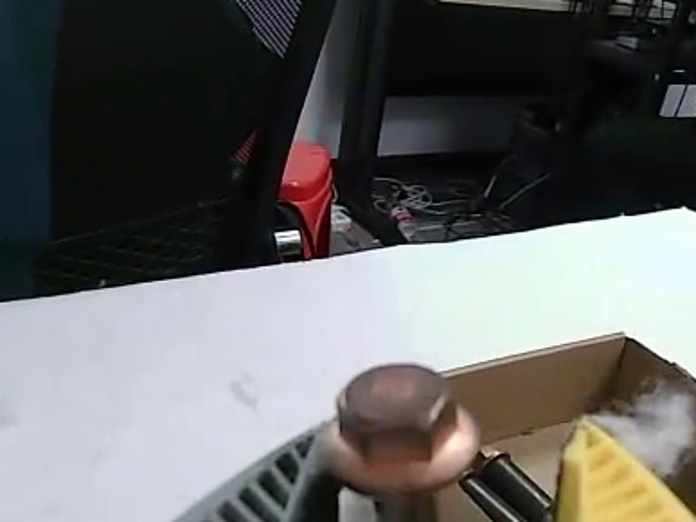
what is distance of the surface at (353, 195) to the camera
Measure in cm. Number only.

245.7

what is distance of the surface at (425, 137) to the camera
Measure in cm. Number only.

260.2

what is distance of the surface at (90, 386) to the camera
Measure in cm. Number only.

40.7

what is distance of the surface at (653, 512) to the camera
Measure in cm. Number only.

10.7

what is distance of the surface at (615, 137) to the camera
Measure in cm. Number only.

181.2

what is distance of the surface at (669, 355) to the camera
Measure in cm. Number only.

49.0

